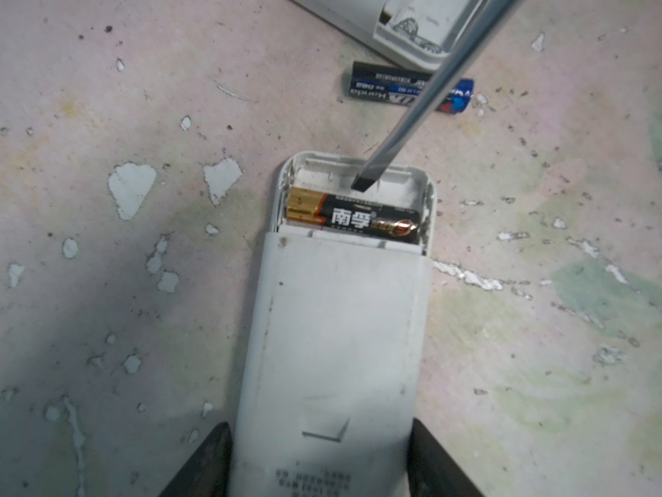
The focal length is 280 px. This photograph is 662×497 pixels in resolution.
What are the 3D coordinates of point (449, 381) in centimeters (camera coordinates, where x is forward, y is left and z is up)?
(9.8, -4.2, -4.4)

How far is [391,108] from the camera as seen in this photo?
0.111 m

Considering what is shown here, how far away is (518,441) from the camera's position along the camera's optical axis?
0.095 metres

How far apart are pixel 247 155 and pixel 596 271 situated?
13.3 centimetres

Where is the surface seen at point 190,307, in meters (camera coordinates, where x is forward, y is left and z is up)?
(0.099, 0.053, -0.021)

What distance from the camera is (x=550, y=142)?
0.362 ft

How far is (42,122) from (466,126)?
0.165m

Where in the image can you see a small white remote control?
[338,335]

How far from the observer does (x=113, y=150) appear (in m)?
0.107

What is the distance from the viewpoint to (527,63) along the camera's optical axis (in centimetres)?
11.4

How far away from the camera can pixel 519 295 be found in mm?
102

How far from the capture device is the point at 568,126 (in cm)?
11.1

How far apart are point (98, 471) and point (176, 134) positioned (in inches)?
4.75

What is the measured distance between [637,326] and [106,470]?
196 millimetres

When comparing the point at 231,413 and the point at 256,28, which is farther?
the point at 256,28

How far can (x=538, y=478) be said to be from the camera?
9.4cm
